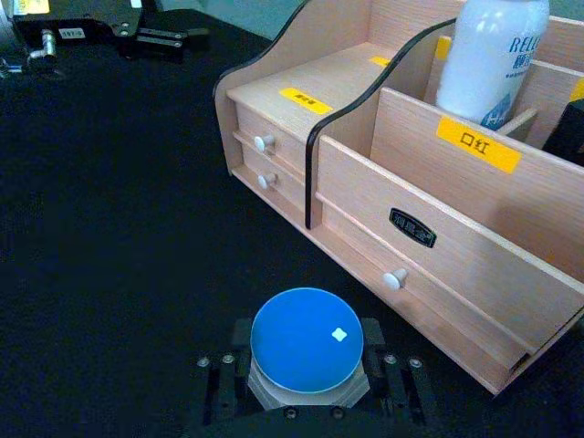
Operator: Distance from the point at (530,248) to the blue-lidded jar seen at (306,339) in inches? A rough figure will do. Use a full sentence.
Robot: The blue-lidded jar seen at (306,339) and the point at (530,248) are 6 inches apart.
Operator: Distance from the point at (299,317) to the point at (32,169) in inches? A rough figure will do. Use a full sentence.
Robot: The point at (32,169) and the point at (299,317) are 14 inches apart.
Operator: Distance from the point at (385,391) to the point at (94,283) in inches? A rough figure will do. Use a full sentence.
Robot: The point at (94,283) and the point at (385,391) are 9 inches apart.
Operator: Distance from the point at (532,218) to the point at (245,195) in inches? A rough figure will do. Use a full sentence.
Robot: The point at (245,195) and the point at (532,218) are 9 inches apart.
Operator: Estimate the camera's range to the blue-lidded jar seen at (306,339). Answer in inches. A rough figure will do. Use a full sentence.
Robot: Relative to the camera, the blue-lidded jar seen at (306,339) sits at a depth of 6 inches.
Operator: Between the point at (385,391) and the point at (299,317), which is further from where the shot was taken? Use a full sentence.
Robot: Measured from the camera, the farther of the point at (299,317) and the point at (385,391) is the point at (299,317).
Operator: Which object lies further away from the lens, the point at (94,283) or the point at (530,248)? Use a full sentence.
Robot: Comparing how far the point at (94,283) and the point at (530,248) are from the camera, the farther is the point at (94,283).
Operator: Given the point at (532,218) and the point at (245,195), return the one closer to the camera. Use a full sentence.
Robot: The nearer to the camera, of the point at (532,218) and the point at (245,195), is the point at (532,218).
